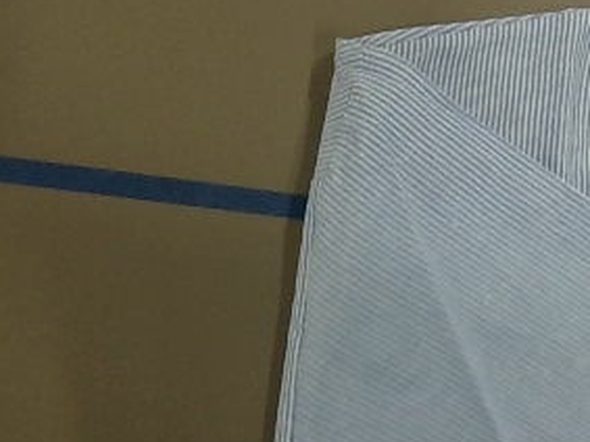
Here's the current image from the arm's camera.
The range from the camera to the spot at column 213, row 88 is 391 millimeters.
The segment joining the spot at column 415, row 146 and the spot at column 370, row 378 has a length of 94 millimeters.
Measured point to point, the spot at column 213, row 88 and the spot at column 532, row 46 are 136 millimeters apart.
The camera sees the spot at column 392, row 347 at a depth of 374 millimeters.
